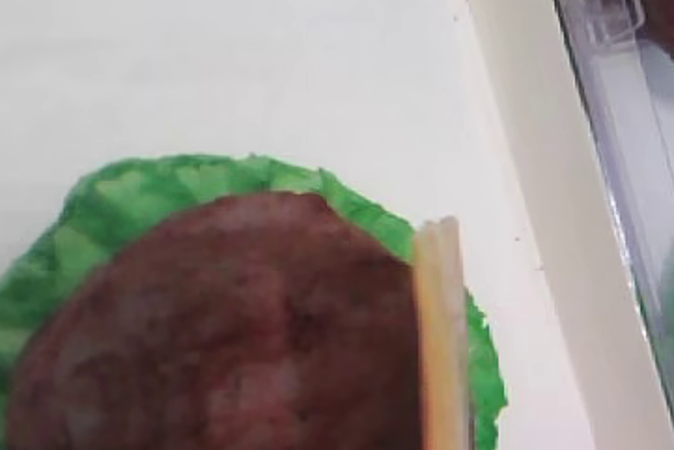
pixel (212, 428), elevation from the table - 5.9 cm
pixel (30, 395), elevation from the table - 4.7 cm
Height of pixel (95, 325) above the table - 5.1 cm
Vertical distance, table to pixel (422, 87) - 0.0 cm
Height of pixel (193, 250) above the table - 4.6 cm
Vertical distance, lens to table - 20.9 cm
